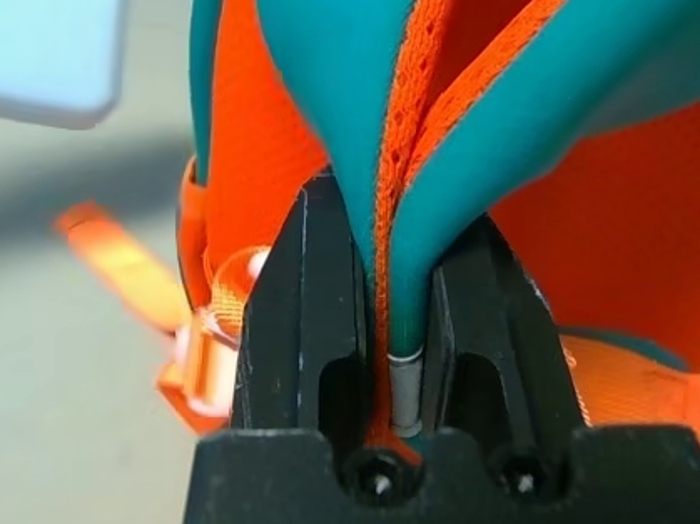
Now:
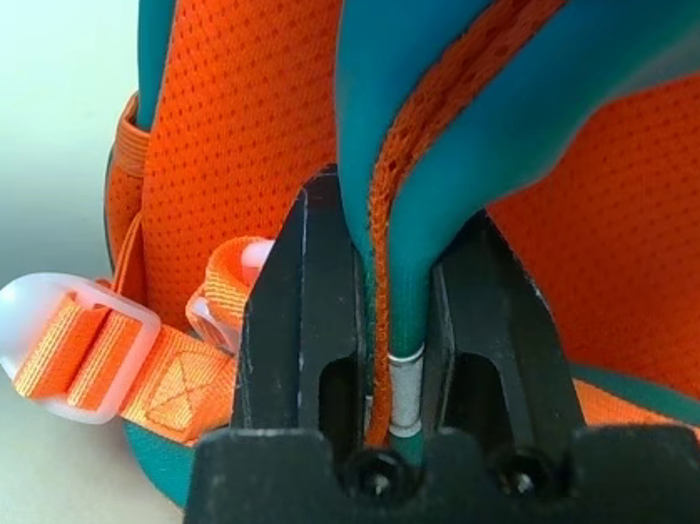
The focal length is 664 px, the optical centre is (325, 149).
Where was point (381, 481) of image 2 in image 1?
on the gripper
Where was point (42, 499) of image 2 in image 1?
out of view
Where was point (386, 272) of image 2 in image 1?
moved
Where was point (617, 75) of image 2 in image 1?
on the gripper
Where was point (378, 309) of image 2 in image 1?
moved
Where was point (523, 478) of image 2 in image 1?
on the gripper
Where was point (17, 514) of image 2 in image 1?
out of view
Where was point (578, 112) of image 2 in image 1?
on the gripper
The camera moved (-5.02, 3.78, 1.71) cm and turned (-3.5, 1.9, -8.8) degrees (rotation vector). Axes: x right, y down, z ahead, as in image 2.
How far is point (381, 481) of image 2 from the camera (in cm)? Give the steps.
Match in image 1: it moves with the camera, so can't triangulate
Estimated depth ≈ 6.5 cm
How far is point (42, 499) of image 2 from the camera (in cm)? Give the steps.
Match in image 1: out of view, so can't triangulate
Estimated depth ≈ 18.5 cm
